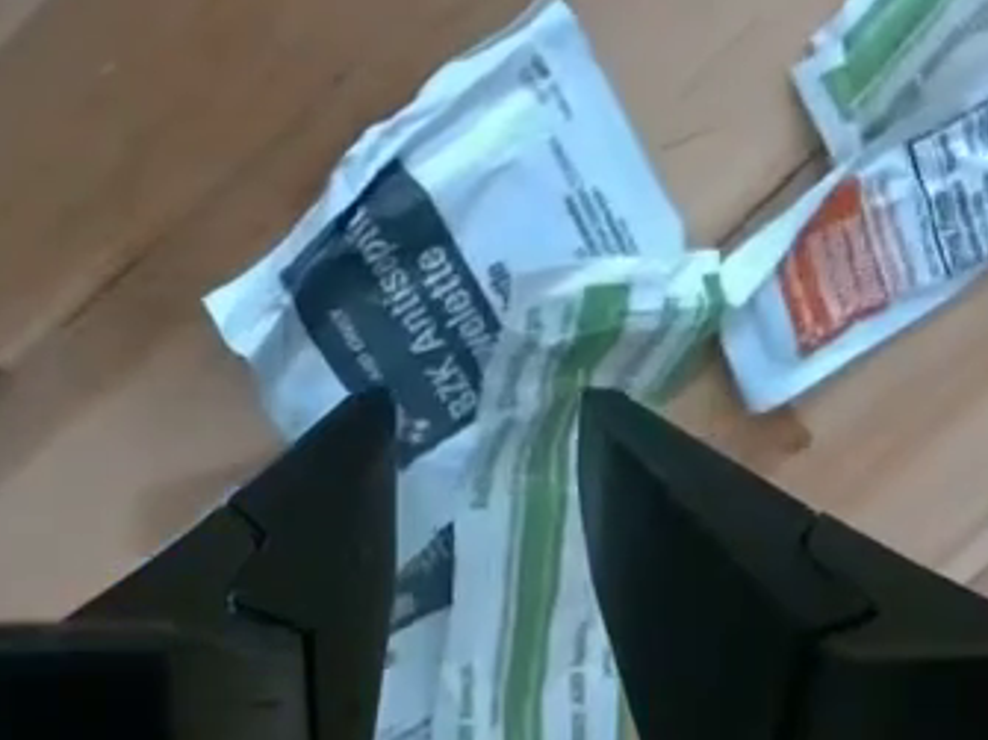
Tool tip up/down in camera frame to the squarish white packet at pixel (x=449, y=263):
up
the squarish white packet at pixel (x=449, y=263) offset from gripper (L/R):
left by 4 millimetres
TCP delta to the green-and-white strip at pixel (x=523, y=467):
right by 6 millimetres; down by 7 millimetres; forward by 6 millimetres
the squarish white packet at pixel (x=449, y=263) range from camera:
108 millimetres
